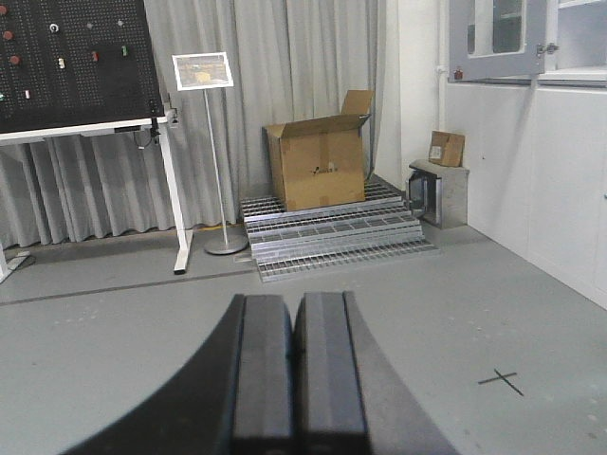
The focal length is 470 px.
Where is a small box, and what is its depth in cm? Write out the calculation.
Position in the image: (448, 144)
Opposite edges: (444, 165), (448, 133)
Apparent span = √((448 − 444)² + (165 − 133)²) = 32 px
Physical span ≈ 18.9 cm
Distance from the camera = focal length × physical span ÷ apparent span = 470 × 18.9 ÷ 32 = 277.6 cm
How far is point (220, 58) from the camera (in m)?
2.557
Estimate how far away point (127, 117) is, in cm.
233.2
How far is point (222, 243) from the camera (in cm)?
289.1
